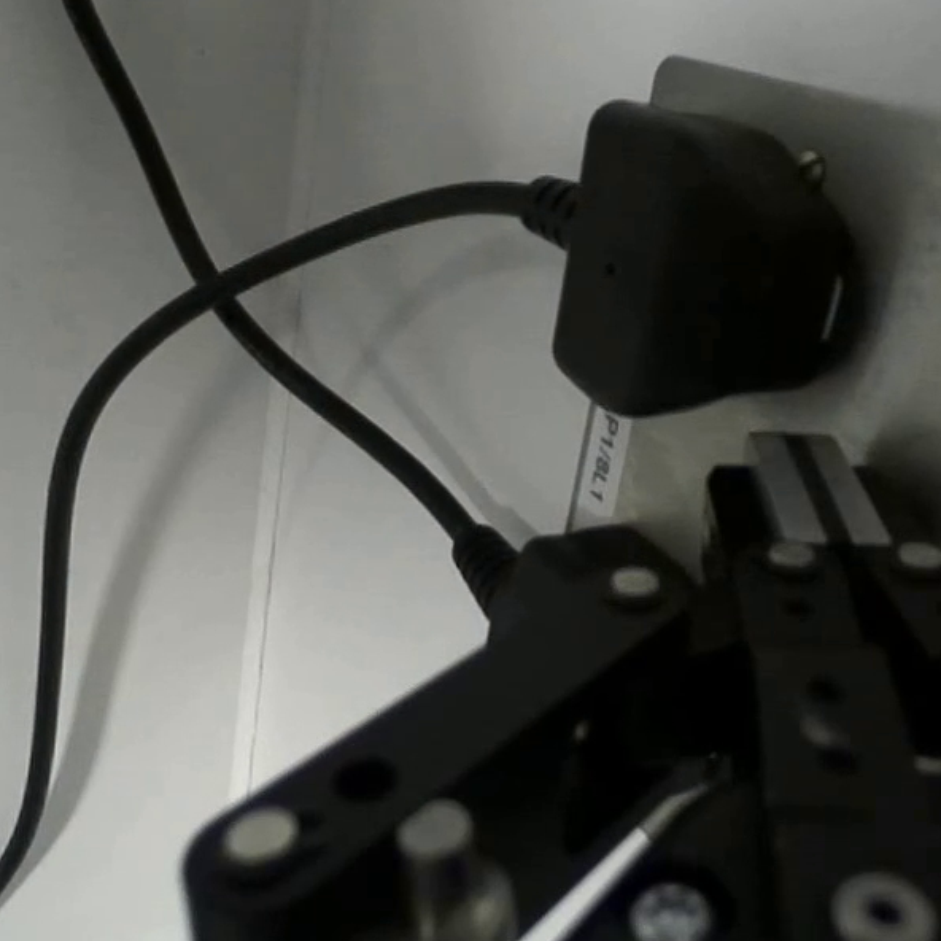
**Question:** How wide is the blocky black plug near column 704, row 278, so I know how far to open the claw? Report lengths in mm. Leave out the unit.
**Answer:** 46

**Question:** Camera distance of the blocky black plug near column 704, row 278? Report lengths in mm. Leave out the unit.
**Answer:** 164

